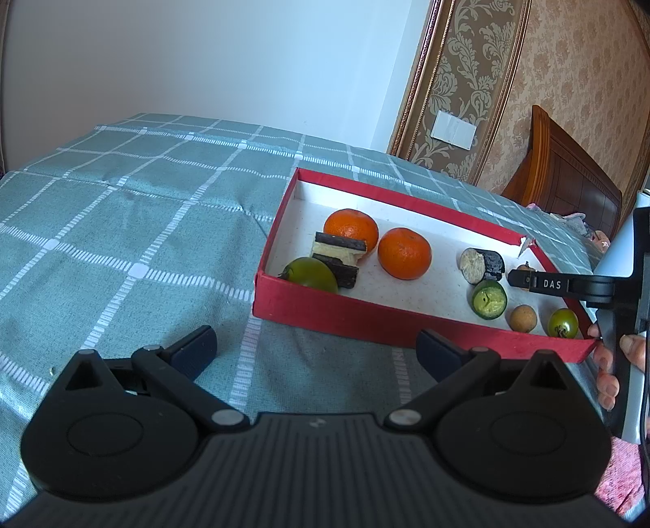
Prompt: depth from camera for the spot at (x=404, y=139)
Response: ~31.4 in

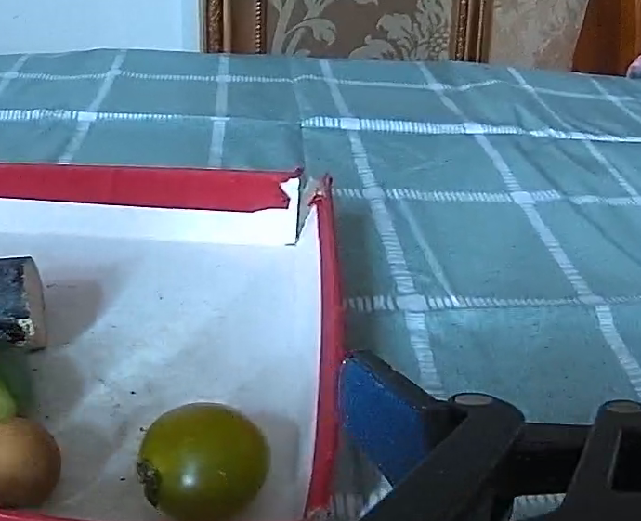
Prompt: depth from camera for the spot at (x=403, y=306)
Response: ~11.5 in

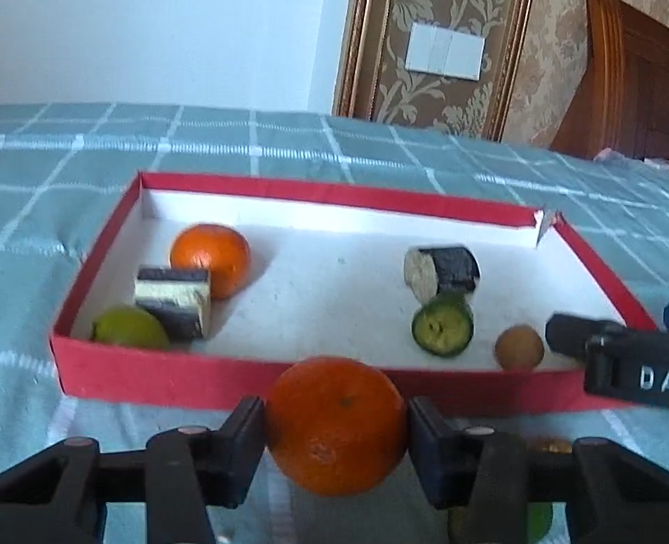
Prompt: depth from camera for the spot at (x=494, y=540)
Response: ~2.5 in

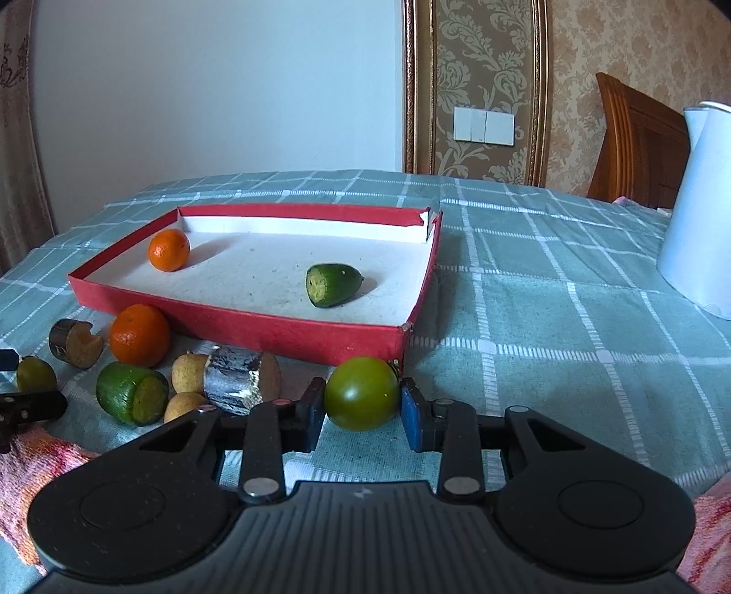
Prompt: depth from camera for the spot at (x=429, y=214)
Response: ~12.6 in

